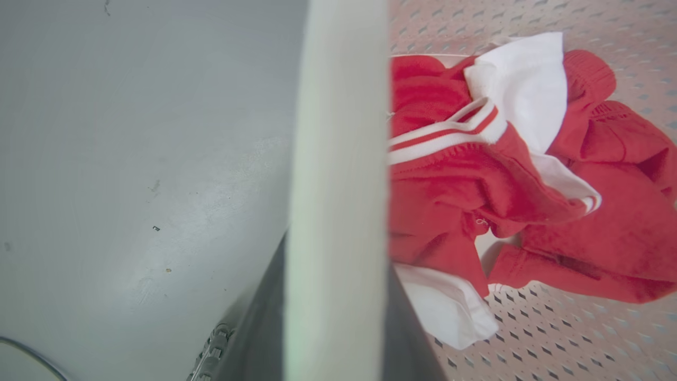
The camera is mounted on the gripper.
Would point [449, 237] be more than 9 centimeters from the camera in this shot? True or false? True
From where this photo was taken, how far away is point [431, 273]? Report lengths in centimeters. 17.5 centimeters
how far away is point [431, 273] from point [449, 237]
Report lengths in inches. 1.1 inches
